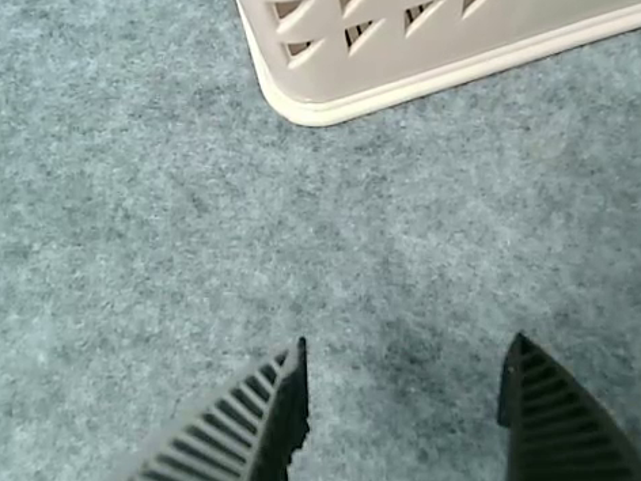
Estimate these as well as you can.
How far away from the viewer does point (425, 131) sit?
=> approximately 6.7 inches
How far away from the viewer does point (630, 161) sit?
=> approximately 6.4 inches
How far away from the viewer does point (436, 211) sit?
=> approximately 6.4 inches
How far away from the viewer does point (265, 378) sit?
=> approximately 4.4 inches
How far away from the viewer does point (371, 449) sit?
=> approximately 5.9 inches
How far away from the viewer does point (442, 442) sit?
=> approximately 5.8 inches
